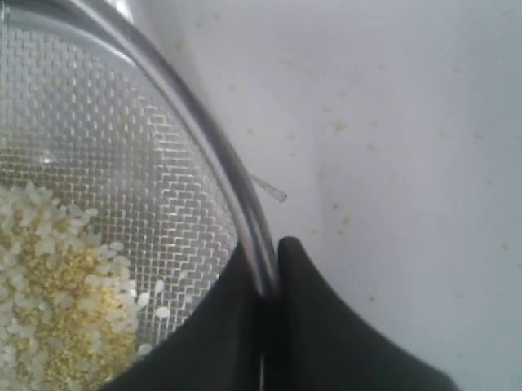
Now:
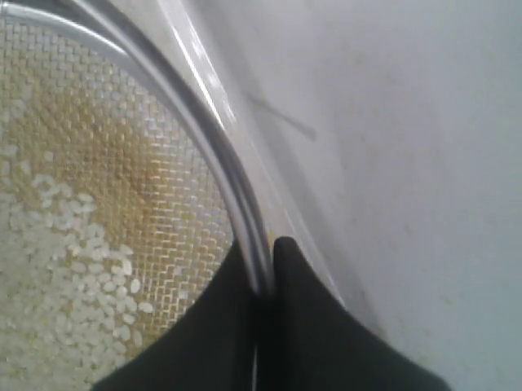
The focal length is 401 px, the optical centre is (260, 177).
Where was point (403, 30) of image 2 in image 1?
[392, 81]
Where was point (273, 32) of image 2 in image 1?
[247, 60]
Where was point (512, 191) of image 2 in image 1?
[479, 273]
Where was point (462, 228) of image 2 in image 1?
[423, 304]
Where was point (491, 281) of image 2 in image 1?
[443, 361]
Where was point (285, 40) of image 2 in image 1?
[260, 71]
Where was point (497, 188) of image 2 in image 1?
[464, 267]
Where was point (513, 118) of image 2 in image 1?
[492, 196]
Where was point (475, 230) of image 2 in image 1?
[436, 308]
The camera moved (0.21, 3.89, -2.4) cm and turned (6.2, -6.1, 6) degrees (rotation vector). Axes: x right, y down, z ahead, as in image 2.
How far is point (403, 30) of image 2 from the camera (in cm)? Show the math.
Match in image 1: (392, 81)
Lens distortion: small
With the camera's turn undone = (392, 81) rotated by (-6.2, 6.1, -6) degrees = (429, 107)
Shift in y = 107 - 30 = 77 px
Pixels from centre = 107 - 177 = -70 px
Depth = (focal length × move down - pixels from centre × move ahead) / shift = (401 × 3.89 - (-70) × (-2.4)) / 77 = (1559.89 - 168) / 77 = 1391.89 / 77 = 18.1 cm
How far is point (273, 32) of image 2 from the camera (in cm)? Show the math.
Match in image 1: (247, 60)
Lens distortion: small
With the camera's turn undone = (247, 60) rotated by (-6.2, 6.1, -6) degrees = (280, 105)
Shift in y = 105 - 32 = 73 px
Pixels from centre = 105 - 177 = -72 px
Depth = (focal length × move down - pixels from centre × move ahead) / shift = (401 × 3.89 - (-72) × (-2.4)) / 73 = (1559.89 - 172.8) / 73 = 1387.09 / 73 = 19.0 cm
